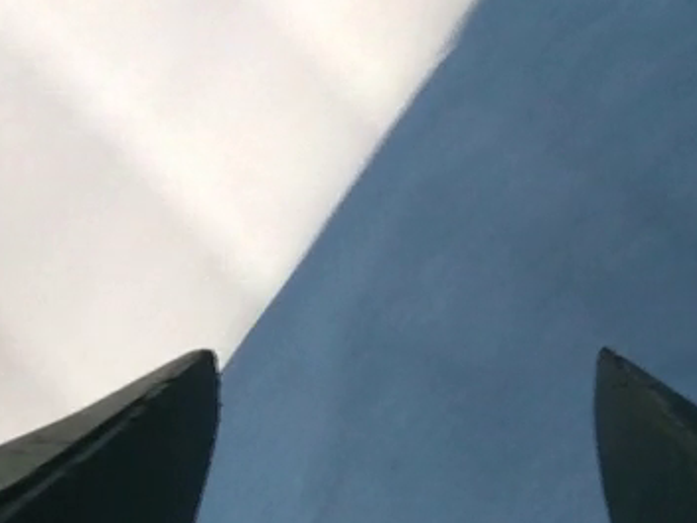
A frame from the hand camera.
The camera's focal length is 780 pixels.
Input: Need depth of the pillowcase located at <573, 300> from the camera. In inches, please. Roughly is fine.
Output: 10in
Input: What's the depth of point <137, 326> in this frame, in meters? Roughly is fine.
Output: 0.26m
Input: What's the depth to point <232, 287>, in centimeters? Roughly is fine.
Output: 25cm
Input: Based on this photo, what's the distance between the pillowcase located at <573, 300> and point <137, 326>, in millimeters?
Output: 144mm
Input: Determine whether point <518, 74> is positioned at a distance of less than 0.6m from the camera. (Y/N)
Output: Y
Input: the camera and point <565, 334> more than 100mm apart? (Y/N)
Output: Y
